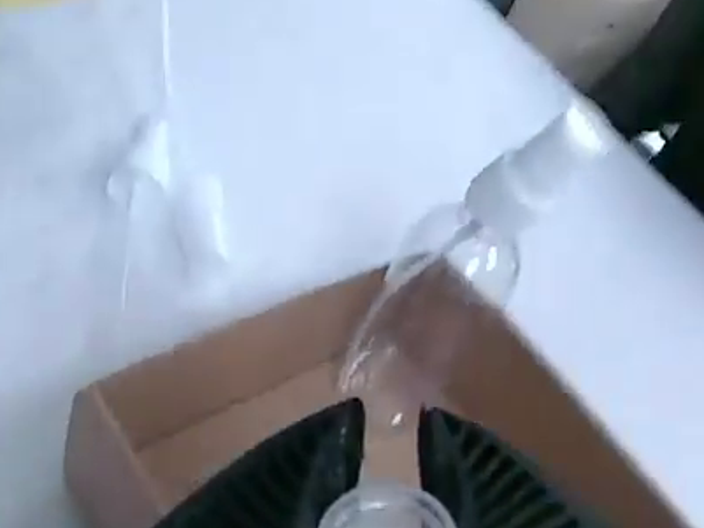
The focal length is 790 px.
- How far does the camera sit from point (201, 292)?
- 13 in.
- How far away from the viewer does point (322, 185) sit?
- 15 in.
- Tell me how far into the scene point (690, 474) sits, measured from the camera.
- 13 in.
